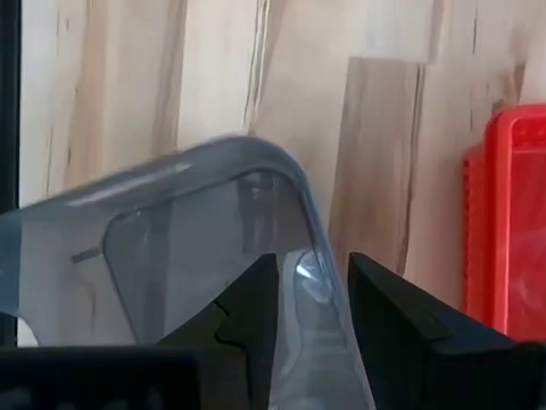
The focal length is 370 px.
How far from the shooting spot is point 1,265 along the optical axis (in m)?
0.221

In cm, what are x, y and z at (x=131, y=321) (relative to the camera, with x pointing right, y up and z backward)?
(-8.3, -6.9, -21.6)

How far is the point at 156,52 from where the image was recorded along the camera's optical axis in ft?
0.655

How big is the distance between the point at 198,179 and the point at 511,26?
0.583 feet

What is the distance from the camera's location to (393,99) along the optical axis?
0.622 feet

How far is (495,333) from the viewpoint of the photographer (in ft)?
0.203

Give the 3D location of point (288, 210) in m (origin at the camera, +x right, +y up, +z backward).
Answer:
(0.008, -0.003, -0.201)

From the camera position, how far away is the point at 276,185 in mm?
200

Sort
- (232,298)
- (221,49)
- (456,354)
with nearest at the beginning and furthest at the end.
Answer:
(456,354) < (232,298) < (221,49)

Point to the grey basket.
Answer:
[307,273]

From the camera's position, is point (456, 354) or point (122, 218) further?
point (122, 218)

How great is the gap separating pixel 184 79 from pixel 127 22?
0.044m

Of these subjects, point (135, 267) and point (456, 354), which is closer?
point (456, 354)

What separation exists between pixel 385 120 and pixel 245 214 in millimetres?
90

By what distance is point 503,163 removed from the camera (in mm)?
134

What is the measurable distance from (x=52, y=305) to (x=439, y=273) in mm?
225

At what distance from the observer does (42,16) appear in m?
0.204

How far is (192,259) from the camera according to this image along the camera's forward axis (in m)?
0.209
